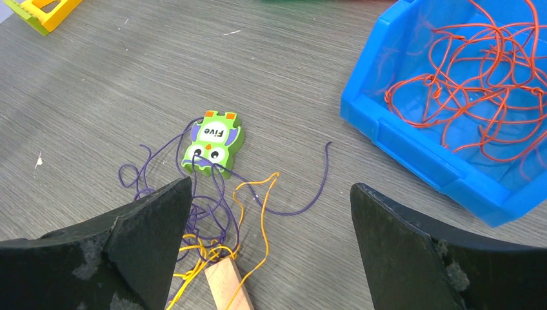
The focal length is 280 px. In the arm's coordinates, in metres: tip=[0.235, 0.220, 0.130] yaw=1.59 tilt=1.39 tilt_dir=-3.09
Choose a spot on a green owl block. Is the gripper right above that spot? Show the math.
Green owl block: at (217, 135)
Where the gripper would land: (294, 236)
Gap right in the picture: about -0.074 m
Gap up in the picture: about 0.100 m
Picture right, in the arm's axes = (cos(yaw), sin(yaw)) = (cos(1.59), sin(1.59)) = (-0.019, 1.000)
Picture up, in the arm's axes = (-sin(yaw), cos(yaw)) = (-1.000, -0.019)
Move = gap right * picture right + gap up * picture up = -0.074 * (-0.019, 1.000) + 0.100 * (-1.000, -0.019) = (-0.099, -0.076) m
Goal = tip + move = (0.235, 0.220) + (-0.099, -0.076) = (0.136, 0.144) m
Length of the move = sqrt((-0.099)^2 + (-0.076)^2) = 0.125 m
Lined up (within 0.02 m)? 0.125 >= 0.02, so no
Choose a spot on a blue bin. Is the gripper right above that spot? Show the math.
Blue bin: at (483, 183)
Where the gripper would land: (294, 236)
Gap right in the picture: about 0.138 m
Gap up in the picture: about 0.018 m
Picture right, in the arm's axes = (cos(yaw), sin(yaw)) = (cos(1.59), sin(1.59)) = (-0.019, 1.000)
Picture up, in the arm's axes = (-sin(yaw), cos(yaw)) = (-1.000, -0.019)
Move = gap right * picture right + gap up * picture up = 0.138 * (-0.019, 1.000) + 0.018 * (-1.000, -0.019) = (-0.021, 0.138) m
Goal = tip + move = (0.235, 0.220) + (-0.021, 0.138) = (0.214, 0.358) m
Length of the move = sqrt((-0.021)^2 + 0.138^2) = 0.140 m
Lined up (within 0.02 m)? 0.140 >= 0.02, so no
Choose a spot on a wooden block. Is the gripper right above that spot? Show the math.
Wooden block: at (222, 274)
Where the gripper would land: (294, 236)
Gap right in the picture: about -0.060 m
Gap up in the picture: about -0.033 m
Picture right, in the arm's axes = (cos(yaw), sin(yaw)) = (cos(1.59), sin(1.59)) = (-0.019, 1.000)
Picture up, in the arm's axes = (-sin(yaw), cos(yaw)) = (-1.000, -0.019)
Move = gap right * picture right + gap up * picture up = -0.060 * (-0.019, 1.000) + (-0.033) * (-1.000, -0.019) = (0.034, -0.059) m
Goal = tip + move = (0.235, 0.220) + (0.034, -0.059) = (0.269, 0.161) m
Length of the move = sqrt(0.034^2 + (-0.059)^2) = 0.068 m
Lined up (within 0.02 m)? 0.068 >= 0.02, so no
